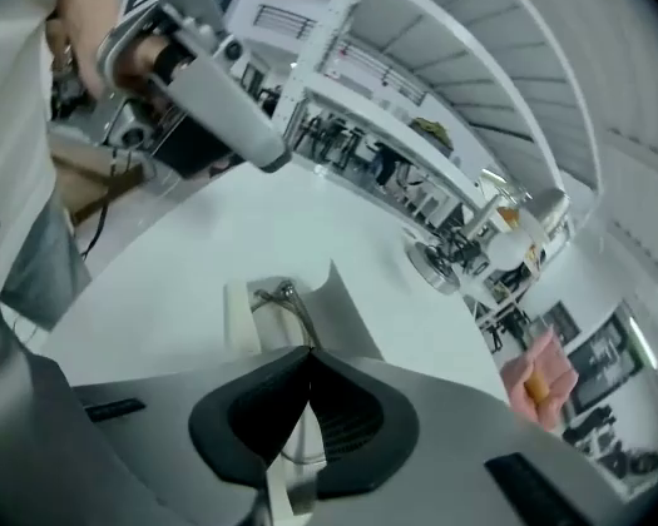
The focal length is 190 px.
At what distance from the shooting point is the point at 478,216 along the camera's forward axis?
0.34m

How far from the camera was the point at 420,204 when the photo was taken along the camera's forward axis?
139.34 inches

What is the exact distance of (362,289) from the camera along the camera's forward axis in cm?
25.4

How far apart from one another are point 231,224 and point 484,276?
2.12m

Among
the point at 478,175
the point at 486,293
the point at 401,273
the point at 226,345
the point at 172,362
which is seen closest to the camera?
the point at 172,362

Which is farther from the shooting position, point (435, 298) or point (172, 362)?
point (435, 298)

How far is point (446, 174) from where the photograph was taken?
0.59 metres

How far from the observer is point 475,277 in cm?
141.8

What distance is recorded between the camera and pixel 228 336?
0.13 metres

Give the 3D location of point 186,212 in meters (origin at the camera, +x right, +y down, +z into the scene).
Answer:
(-0.167, -0.058, 0.181)

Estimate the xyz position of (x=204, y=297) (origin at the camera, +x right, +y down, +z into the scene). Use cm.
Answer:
(-10.2, 3.0, 13.7)

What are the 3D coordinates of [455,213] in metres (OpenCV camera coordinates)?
(2.546, -0.954, 3.351)

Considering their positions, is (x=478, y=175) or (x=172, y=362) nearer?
(x=172, y=362)

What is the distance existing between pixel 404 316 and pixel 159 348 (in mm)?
277

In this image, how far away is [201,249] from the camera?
0.16 meters

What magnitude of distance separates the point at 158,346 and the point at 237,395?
9.3 centimetres

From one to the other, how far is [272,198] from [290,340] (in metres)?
0.24

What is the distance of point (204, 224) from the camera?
18.6cm

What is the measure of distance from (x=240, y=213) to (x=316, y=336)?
0.18 meters

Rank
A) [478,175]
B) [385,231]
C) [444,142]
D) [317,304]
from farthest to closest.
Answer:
[478,175]
[444,142]
[385,231]
[317,304]

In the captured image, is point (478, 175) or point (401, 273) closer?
point (401, 273)

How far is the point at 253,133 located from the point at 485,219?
44.0cm

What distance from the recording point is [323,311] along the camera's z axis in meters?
0.17
